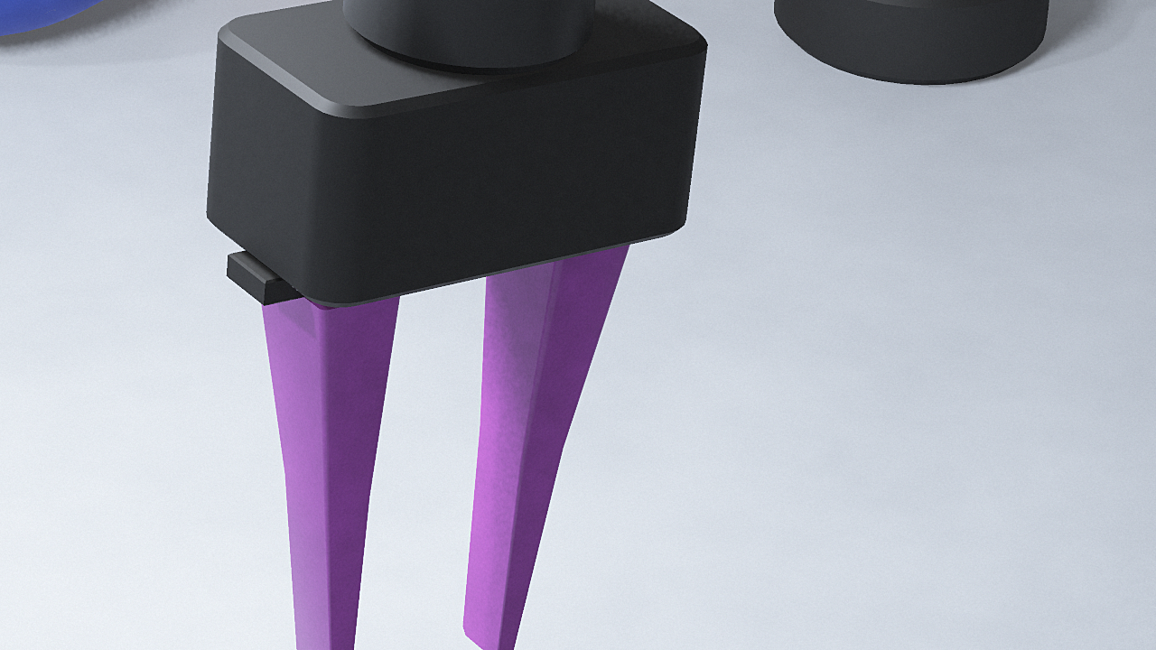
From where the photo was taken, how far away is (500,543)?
938 millimetres

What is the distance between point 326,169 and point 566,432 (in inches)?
4.66

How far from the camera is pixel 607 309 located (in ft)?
2.998

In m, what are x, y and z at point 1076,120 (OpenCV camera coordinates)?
(0.166, -0.068, 1.367)

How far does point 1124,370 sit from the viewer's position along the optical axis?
1.233m

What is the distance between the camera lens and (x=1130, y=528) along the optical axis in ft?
3.807

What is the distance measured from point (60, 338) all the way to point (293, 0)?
0.767ft

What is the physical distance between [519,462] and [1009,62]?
19.87 inches

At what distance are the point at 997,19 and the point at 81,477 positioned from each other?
38.3 centimetres

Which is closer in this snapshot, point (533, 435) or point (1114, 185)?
point (533, 435)

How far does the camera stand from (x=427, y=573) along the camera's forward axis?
1.126 metres

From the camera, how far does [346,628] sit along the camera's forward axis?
915mm

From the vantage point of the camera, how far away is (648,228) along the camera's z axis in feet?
2.921

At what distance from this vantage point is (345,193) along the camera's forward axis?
0.837 meters

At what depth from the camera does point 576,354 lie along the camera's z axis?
36.04 inches

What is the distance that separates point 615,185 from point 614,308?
37.3 cm

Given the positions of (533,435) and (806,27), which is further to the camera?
(806,27)

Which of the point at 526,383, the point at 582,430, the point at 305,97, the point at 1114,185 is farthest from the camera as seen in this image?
the point at 1114,185

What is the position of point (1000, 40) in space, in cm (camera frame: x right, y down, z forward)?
(14.2, -9.6, 138.0)

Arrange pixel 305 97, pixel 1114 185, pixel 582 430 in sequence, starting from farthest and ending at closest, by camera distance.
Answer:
1. pixel 1114 185
2. pixel 582 430
3. pixel 305 97

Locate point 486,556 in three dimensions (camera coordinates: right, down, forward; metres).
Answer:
(-0.021, 0.053, 0.944)

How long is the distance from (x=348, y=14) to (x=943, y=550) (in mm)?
348
